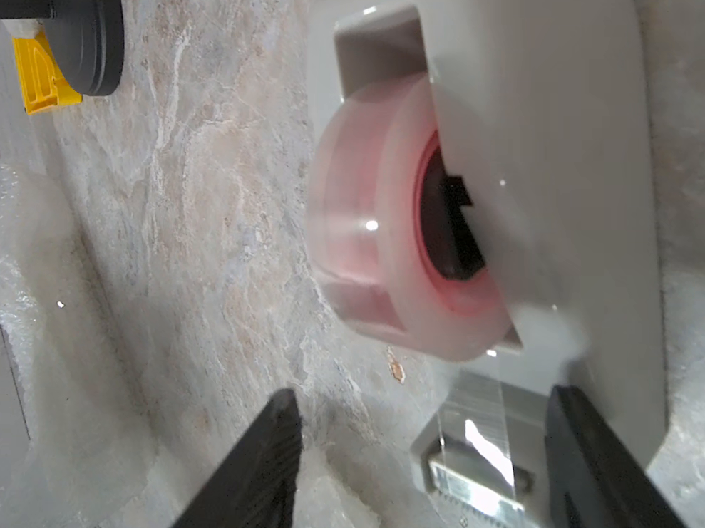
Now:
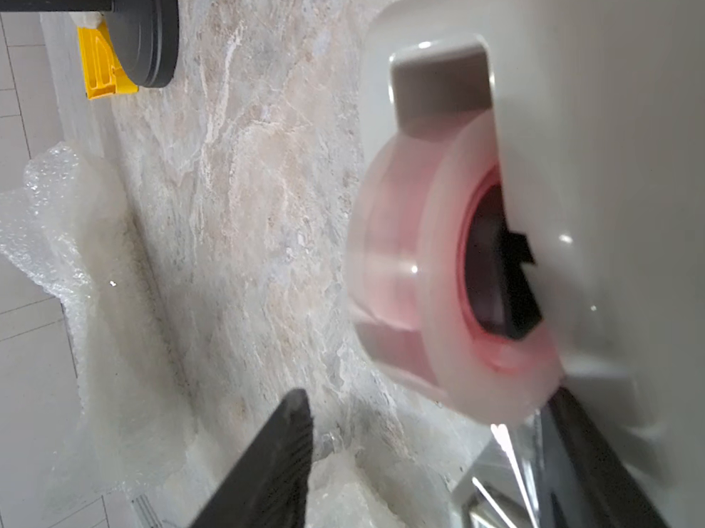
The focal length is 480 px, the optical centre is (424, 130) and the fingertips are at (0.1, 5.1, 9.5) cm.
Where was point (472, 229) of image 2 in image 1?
[424, 186]
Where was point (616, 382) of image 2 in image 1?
[555, 315]
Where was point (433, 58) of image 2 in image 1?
[374, 25]
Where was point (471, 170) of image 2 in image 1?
[418, 132]
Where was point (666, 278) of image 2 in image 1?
[593, 217]
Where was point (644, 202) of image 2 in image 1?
[569, 147]
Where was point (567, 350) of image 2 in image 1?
[509, 285]
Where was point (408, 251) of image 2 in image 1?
[366, 209]
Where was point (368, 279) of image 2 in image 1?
[330, 241]
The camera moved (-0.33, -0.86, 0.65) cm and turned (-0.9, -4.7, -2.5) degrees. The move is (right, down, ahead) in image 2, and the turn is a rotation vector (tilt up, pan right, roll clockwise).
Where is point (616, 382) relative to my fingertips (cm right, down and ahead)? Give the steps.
In image 1: (555, 315)
Lens distortion: small
With the camera's turn undone = (555, 315) rotated by (0.9, 4.7, 2.5) degrees = (589, 317)
Parallax in y = 317 - 382 = -65 px
Pixels from centre = 317 - 130 = 187 px
Depth = (focal length * move down - pixels from centre * move ahead) / parallax = (480 * (-0.86) - 187 * 0.65) / (-65) = (-412.8 - 121.55) / (-65) = -534.35 / (-65) = 8.2 cm
Right of the camera: about 3.3 cm
Down from the camera: about 4.0 cm
Offset = (right, down, depth) - fingertips = (3.3, 4.0, 8.2) - (0.1, 5.1, 9.5) = (3.2, -1.1, -1.3) cm
Is that point where the fingertips would close? maybe
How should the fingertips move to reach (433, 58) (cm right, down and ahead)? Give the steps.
In image 1: (374, 25)
Lens distortion: small, but non-square pixels can throw off triangulation
Depth by eye: about 8.6 cm
Right of the camera = (x - centre x) * depth / focal length = (433 - 424) * 8.6 / 480 = 0.2 cm
Down from the camera = (y - centre y) * depth / focal length = (58 - 130) * 8.6 / 480 = -1.3 cm
Offset = (right, down, depth) - fingertips = (0.2, -1.3, 8.6) - (0.1, 5.1, 9.5) = (0.1, -6.4, -0.9) cm
Is that point where the fingertips would close? no
